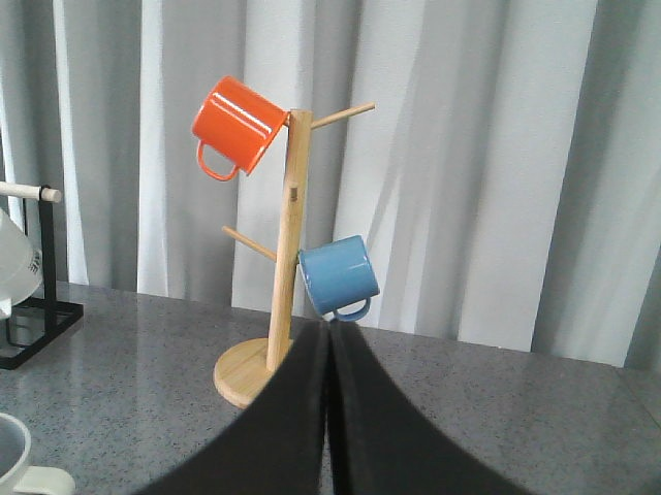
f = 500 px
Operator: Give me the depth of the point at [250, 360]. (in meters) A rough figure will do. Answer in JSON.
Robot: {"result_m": 0.56}
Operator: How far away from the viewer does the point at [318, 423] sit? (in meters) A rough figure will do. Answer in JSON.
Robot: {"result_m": 0.07}
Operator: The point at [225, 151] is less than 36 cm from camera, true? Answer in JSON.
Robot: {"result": false}
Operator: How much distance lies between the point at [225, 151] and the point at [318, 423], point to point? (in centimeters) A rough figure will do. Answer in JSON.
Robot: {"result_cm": 43}
